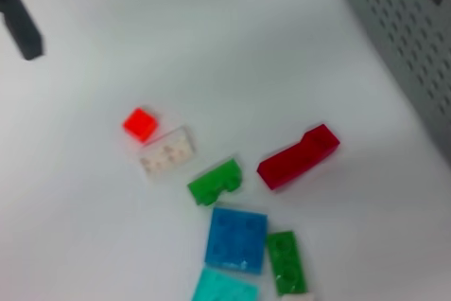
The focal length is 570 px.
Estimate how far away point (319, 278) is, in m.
0.31
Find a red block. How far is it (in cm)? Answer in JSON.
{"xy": [319, 143], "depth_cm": 33.8}
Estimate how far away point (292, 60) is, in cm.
37.5
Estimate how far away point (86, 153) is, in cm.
36.1
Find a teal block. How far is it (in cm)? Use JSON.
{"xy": [224, 299], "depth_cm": 30.0}
